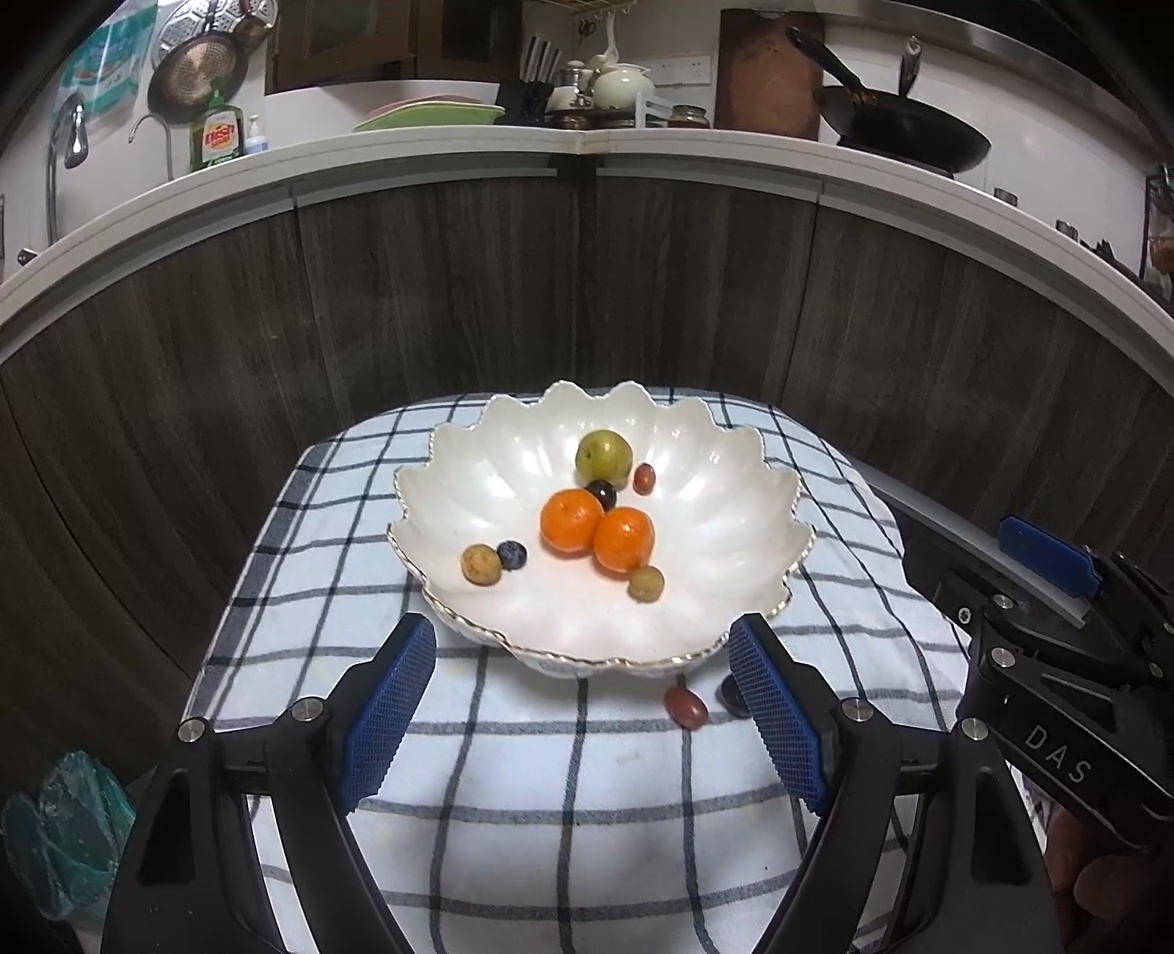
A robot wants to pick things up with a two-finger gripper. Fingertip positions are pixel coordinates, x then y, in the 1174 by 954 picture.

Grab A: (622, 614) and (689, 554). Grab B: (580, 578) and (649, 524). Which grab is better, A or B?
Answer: B

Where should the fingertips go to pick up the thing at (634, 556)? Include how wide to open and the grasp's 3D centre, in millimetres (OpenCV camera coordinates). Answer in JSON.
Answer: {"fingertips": [[547, 573], [609, 504]], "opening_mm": 83, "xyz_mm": [0, 27, 324]}

